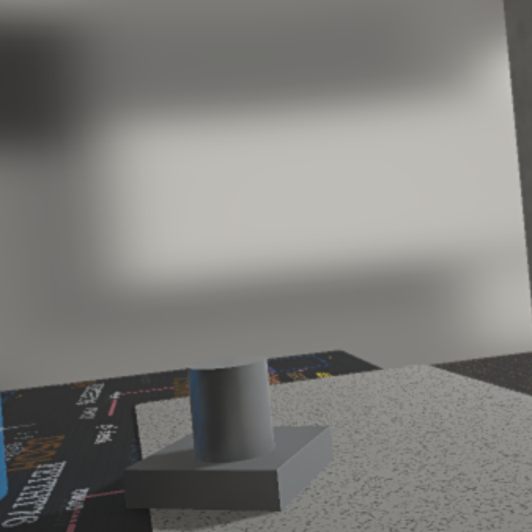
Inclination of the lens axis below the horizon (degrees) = 1
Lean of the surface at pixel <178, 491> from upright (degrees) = 0
